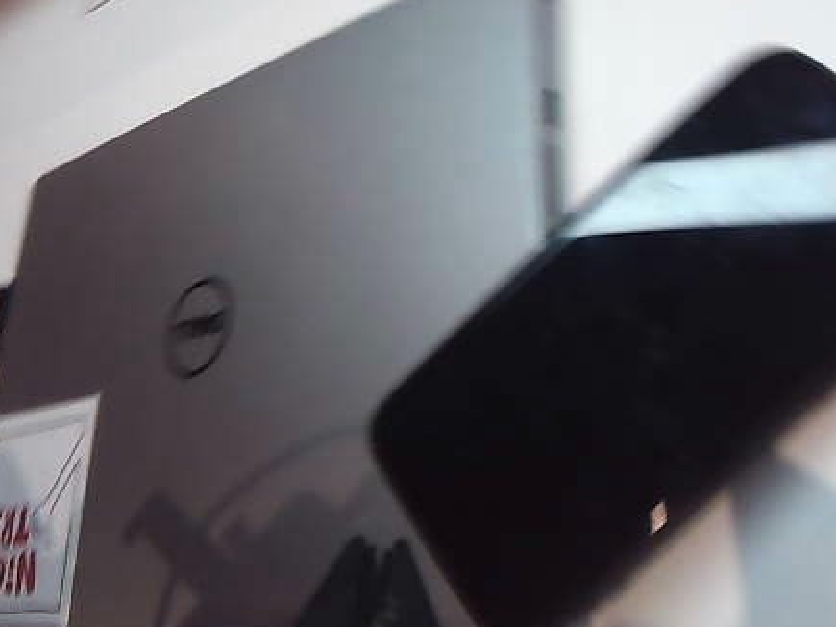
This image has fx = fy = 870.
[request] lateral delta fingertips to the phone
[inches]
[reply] It comes to 2.4 inches to the right.
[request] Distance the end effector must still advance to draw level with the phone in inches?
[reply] Something like 4.5 inches.
